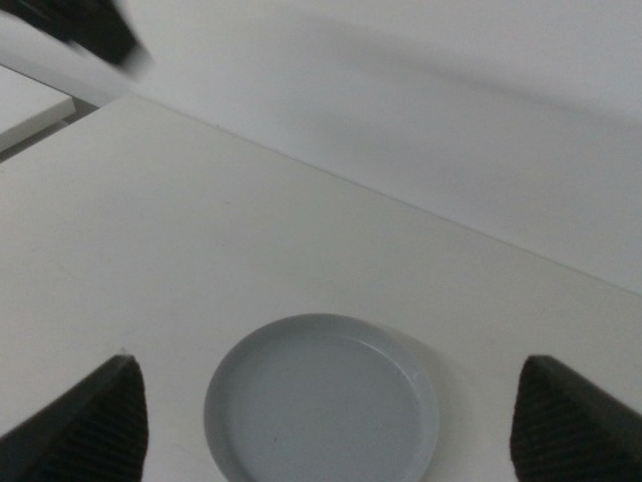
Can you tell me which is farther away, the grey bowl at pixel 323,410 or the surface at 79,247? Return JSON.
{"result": "surface at 79,247"}
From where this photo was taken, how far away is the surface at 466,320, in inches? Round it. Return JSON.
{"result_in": 23}
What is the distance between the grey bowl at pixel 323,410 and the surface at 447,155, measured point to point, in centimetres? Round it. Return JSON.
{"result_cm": 31}
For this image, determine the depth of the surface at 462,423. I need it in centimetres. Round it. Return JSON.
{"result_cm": 51}
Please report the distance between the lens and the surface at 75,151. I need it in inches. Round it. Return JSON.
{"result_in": 30}
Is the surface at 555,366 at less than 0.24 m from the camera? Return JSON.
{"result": true}
